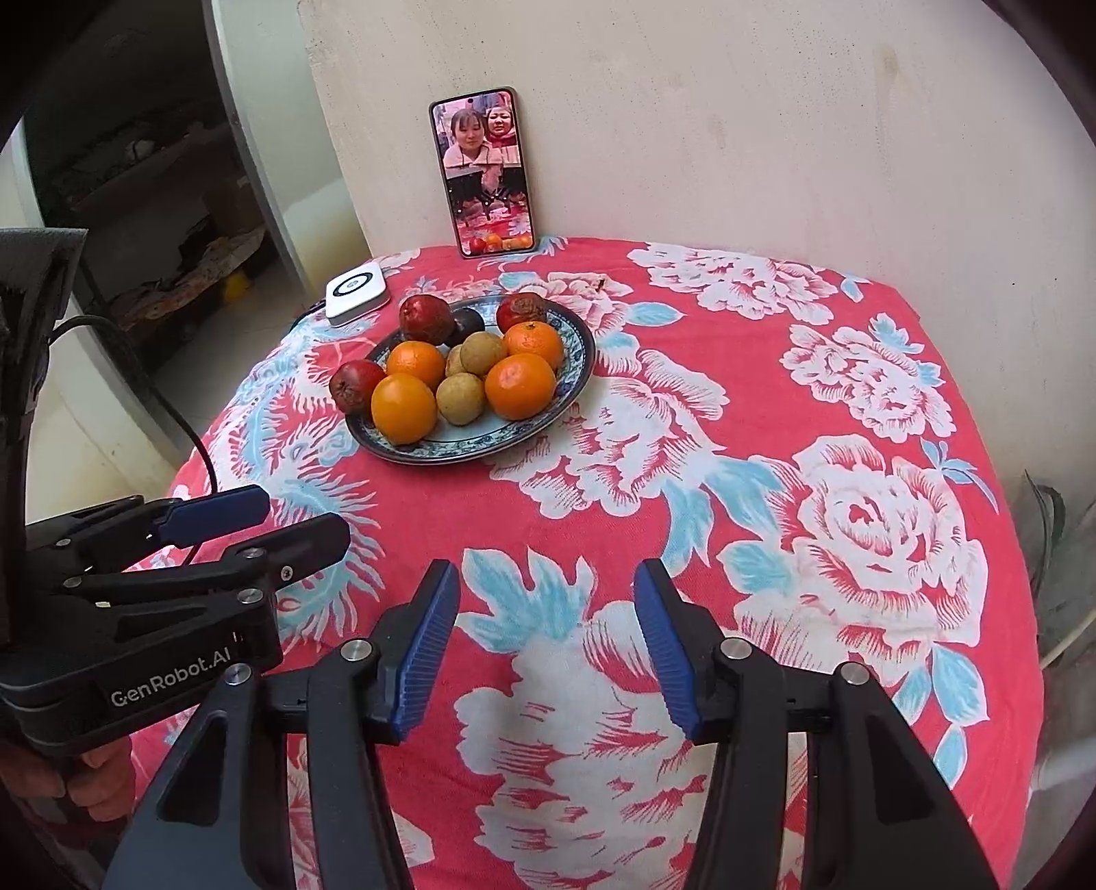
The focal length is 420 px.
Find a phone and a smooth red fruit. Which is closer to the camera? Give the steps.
Phone: at (477, 134), depth ≈ 27.5 cm
Smooth red fruit: at (522, 307), depth ≈ 23.4 cm
Comparison: 23.4 < 27.5
Closer to the camera: smooth red fruit
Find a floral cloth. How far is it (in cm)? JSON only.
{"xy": [770, 428], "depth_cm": 19.3}
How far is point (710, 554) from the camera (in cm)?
15.6
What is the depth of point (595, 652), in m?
0.139
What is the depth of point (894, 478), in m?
0.162
